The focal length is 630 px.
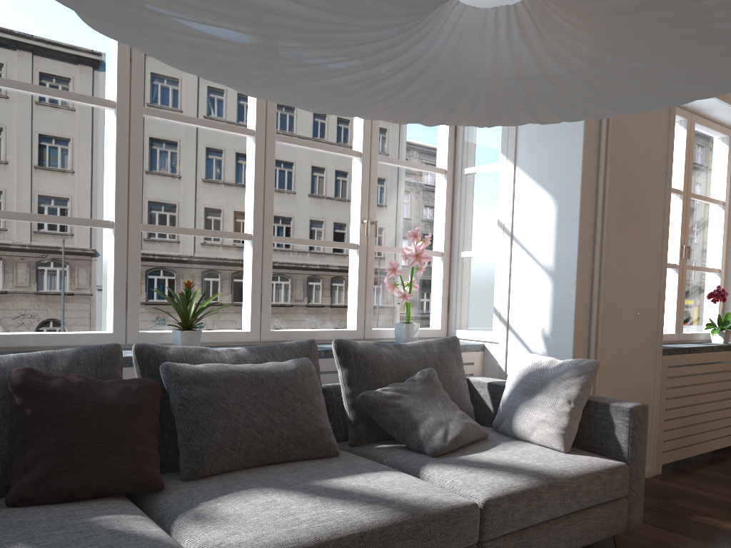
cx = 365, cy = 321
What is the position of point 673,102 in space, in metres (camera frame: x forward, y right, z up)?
(1.15, 0.56, 0.40)

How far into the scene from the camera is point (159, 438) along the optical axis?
7.50 feet

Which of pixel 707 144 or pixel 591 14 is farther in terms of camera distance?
pixel 707 144

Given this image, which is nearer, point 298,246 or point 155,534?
point 155,534

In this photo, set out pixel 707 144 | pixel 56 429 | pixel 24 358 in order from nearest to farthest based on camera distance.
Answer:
pixel 56 429
pixel 24 358
pixel 707 144

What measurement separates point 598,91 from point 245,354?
6.21 feet

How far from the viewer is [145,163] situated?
50428 mm

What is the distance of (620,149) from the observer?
3.59 metres

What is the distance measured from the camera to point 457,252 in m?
4.09

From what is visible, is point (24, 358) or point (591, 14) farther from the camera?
point (24, 358)

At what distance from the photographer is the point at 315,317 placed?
52182 mm

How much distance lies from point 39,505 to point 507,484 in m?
1.56

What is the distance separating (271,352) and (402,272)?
1211 millimetres

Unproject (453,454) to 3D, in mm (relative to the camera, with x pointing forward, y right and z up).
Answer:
(2634, 368, -557)

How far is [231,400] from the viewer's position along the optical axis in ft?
7.67

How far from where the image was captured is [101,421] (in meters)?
2.04

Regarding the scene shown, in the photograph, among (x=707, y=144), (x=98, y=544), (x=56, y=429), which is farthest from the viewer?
(x=707, y=144)

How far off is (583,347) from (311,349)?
158 cm

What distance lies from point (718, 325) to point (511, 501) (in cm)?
338

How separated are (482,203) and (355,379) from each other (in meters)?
21.4

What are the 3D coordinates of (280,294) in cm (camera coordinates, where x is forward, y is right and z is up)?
(5208, -698, 224)

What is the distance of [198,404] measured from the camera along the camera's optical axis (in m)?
2.26

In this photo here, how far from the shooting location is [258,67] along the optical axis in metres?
0.99
